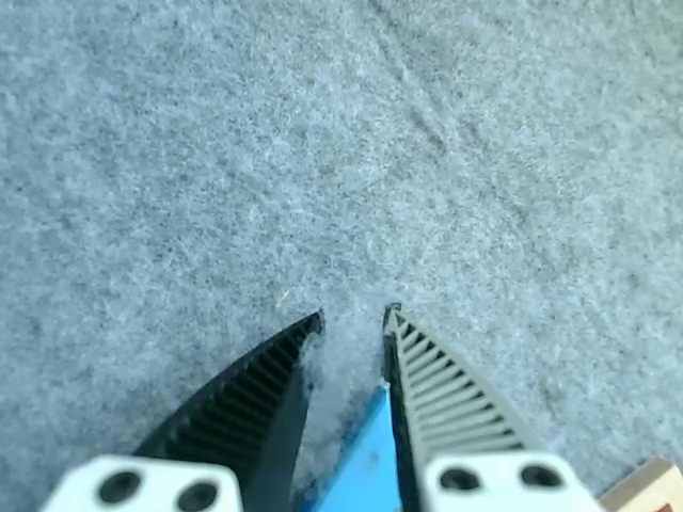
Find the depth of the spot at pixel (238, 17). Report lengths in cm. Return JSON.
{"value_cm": 14.1}
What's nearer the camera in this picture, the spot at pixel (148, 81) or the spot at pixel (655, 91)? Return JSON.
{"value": "spot at pixel (148, 81)"}
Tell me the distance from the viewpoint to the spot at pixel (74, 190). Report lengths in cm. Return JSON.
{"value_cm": 12.8}
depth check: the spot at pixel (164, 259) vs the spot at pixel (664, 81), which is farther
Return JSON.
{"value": "spot at pixel (664, 81)"}
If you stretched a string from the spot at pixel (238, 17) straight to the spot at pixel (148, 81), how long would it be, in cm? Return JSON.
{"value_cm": 3.2}
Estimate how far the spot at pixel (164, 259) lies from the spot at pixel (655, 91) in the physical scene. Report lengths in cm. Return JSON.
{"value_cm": 18.2}
